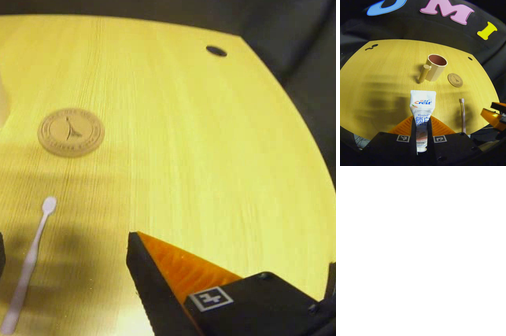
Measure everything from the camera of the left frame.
Query: Work out which of the round coaster @ (70,131) and the toothbrush @ (29,264) is closer to the camera.
Result: the toothbrush
Query: What depth does the camera see the point at (184,12) at? (in inches)
Result: 21.7 inches
Query: So how much further back is the point at (156,41) than the light wooden desktop @ (182,153), then? (in inches)
Result: 6.7 inches
Query: The point at (112,82) is less than 30 inches from camera, true? Yes or no?
Result: yes
Query: Give me the range from the camera to the point at (243,160). (in inches)
Result: 14.4 inches
Query: what depth is the point at (26,265) at
(in inches)
Result: 8.1 inches
Query: For the point at (193,275) and the point at (90,81), which is farther from the camera?
Result: the point at (90,81)
